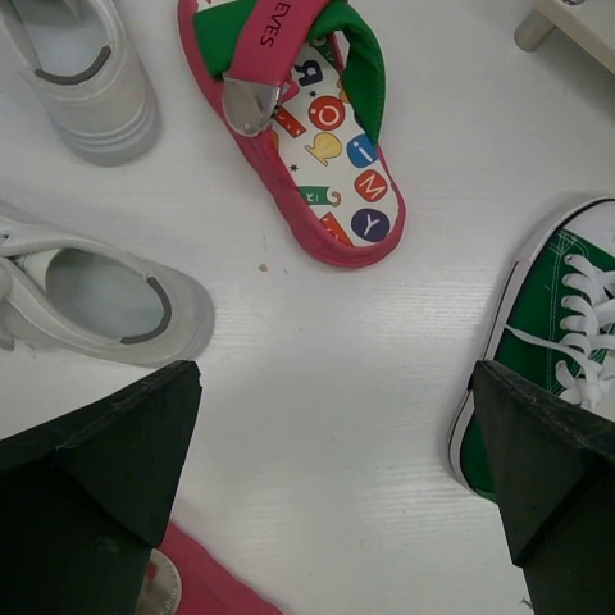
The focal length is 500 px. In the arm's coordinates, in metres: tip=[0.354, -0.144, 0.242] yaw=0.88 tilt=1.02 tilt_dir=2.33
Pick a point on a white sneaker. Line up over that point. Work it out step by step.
White sneaker: at (22, 278)
Going straight down, the gripper lands at: (290, 372)
Error right in the image ~ -0.152 m
Error up in the image ~ 0.051 m
Image right, in the arm's axes = (cos(yaw), sin(yaw)) = (cos(0.88), sin(0.88)) = (0.637, 0.771)
Image up, in the arm's axes = (-sin(yaw), cos(yaw)) = (-0.771, 0.637)
Move = error right * image right + error up * image up = -0.152 * (0.637, 0.771) + 0.051 * (-0.771, 0.637) = (-0.136, -0.085) m
Goal = tip + move = (0.354, -0.144) + (-0.136, -0.085) = (0.218, -0.229) m
Distance to move = sqrt((-0.136)**2 + (-0.085)**2) = 0.160 m
Lined up before the move (within 0.02 m)? 0.160 >= 0.02, so no
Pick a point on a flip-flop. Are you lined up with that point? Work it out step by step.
Flip-flop: at (301, 114)
Going straight down, the gripper lands at: (290, 372)
Error right in the image ~ 0.004 m
Error up in the image ~ 0.179 m
Image right, in the arm's axes = (cos(yaw), sin(yaw)) = (cos(0.88), sin(0.88)) = (0.637, 0.771)
Image up, in the arm's axes = (-sin(yaw), cos(yaw)) = (-0.771, 0.637)
Move = error right * image right + error up * image up = 0.004 * (0.637, 0.771) + 0.179 * (-0.771, 0.637) = (-0.135, 0.117) m
Goal = tip + move = (0.354, -0.144) + (-0.135, 0.117) = (0.219, -0.027) m
Distance to move = sqrt((-0.135)**2 + 0.117**2) = 0.179 m
Lined up (within 0.02 m)? 0.179 >= 0.02, so no
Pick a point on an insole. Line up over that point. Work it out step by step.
Insole: at (101, 295)
Going straight down, the gripper lands at: (290, 372)
Error right in the image ~ -0.132 m
Error up in the image ~ 0.053 m
Image right, in the arm's axes = (cos(yaw), sin(yaw)) = (cos(0.88), sin(0.88)) = (0.637, 0.771)
Image up, in the arm's axes = (-sin(yaw), cos(yaw)) = (-0.771, 0.637)
Move = error right * image right + error up * image up = -0.132 * (0.637, 0.771) + 0.053 * (-0.771, 0.637) = (-0.125, -0.068) m
Goal = tip + move = (0.354, -0.144) + (-0.125, -0.068) = (0.229, -0.212) m
Distance to move = sqrt((-0.125)**2 + (-0.068)**2) = 0.142 m
Lined up before the move (within 0.02 m)? 0.142 >= 0.02, so no
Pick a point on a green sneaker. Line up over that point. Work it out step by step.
Green sneaker: at (569, 313)
Going straight down, the gripper lands at: (290, 372)
Error right in the image ~ 0.194 m
Error up in the image ~ 0.040 m
Image right, in the arm's axes = (cos(yaw), sin(yaw)) = (cos(0.88), sin(0.88)) = (0.637, 0.771)
Image up, in the arm's axes = (-sin(yaw), cos(yaw)) = (-0.771, 0.637)
Move = error right * image right + error up * image up = 0.194 * (0.637, 0.771) + 0.040 * (-0.771, 0.637) = (0.093, 0.175) m
Goal = tip + move = (0.354, -0.144) + (0.093, 0.175) = (0.447, 0.031) m
Distance to move = sqrt(0.093**2 + 0.175**2) = 0.198 m
Lined up before the move (within 0.02 m)? 0.198 >= 0.02, so no
